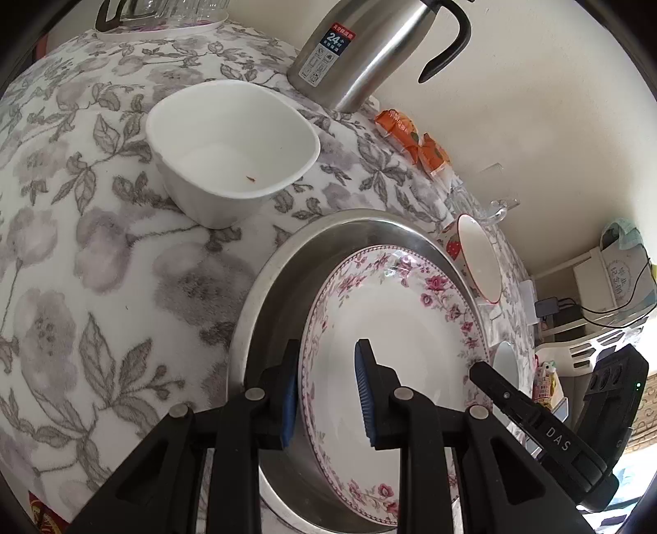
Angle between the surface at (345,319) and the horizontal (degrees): 15°
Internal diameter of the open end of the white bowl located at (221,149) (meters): 0.11 m
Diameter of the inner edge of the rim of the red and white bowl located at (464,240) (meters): 0.11 m
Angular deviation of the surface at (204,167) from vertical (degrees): 89°
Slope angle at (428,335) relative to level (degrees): 15°
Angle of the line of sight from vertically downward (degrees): 38°
